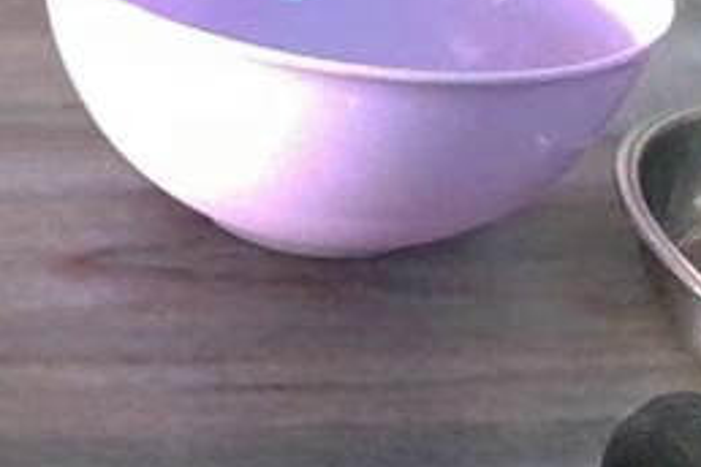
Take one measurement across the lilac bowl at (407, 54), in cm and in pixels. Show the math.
Actual span ≈ 11.3 cm
Endpoints: (61, 54), (645, 54)
Span in pixels = 645 - 61 = 584 px
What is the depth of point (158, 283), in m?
0.240
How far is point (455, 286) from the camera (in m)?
0.249
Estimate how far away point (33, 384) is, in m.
0.211
